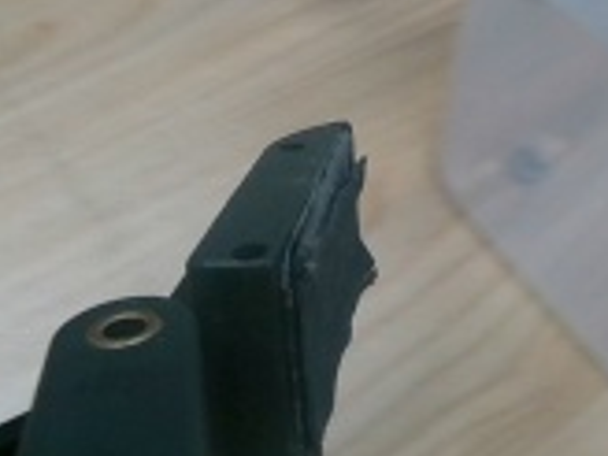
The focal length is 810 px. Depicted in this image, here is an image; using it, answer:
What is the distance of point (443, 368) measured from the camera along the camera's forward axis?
19.8cm

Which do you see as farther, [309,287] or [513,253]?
[513,253]

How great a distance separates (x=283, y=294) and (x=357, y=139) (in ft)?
0.521

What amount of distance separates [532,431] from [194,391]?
14.0 centimetres

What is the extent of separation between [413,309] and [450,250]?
0.021 m

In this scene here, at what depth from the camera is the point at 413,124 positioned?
0.238 meters

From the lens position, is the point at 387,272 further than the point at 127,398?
Yes

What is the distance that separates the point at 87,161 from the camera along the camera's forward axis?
23.0 cm

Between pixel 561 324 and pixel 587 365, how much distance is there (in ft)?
0.041

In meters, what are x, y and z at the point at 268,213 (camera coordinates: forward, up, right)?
(0.090, 0.002, -0.003)

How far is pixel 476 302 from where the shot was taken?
20.8cm

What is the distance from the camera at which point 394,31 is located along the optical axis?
0.844 ft

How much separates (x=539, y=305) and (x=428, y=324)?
3.1 centimetres

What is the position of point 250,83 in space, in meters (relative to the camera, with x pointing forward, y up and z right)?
(0.244, 0.043, -0.015)

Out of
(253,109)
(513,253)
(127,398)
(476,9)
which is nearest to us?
(127,398)

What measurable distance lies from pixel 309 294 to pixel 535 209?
142mm

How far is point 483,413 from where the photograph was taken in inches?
7.56

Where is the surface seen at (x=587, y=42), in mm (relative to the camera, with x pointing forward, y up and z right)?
(150, 37, 55)

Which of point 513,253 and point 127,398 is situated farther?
point 513,253

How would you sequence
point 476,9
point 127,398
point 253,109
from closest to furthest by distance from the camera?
1. point 127,398
2. point 476,9
3. point 253,109

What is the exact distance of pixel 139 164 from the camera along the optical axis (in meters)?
0.229

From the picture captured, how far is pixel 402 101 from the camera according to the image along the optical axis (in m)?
0.243

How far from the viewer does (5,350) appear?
20.2 cm
